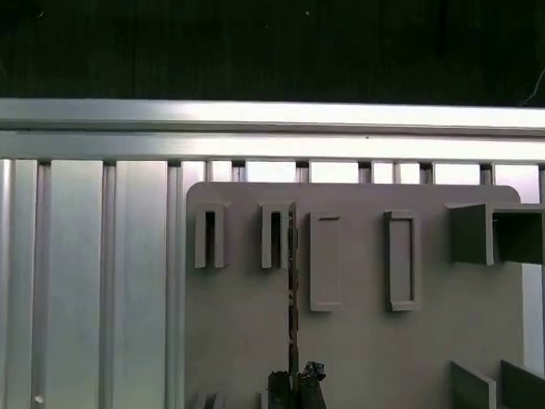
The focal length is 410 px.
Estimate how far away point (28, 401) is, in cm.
24.2
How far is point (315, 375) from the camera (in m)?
0.151
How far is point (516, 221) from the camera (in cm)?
23.8
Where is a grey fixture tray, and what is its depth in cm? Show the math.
Position in the image: (396, 306)
Opposite edges: (185, 311), (521, 317)
Size in pixels = √((521 − 185)² + (317 − 311)²) = 336 px
Physical size ≈ 20.6 cm
Distance = focal length × physical size ÷ size in pixels = 410 × 20.6 ÷ 336 = 25.1 cm
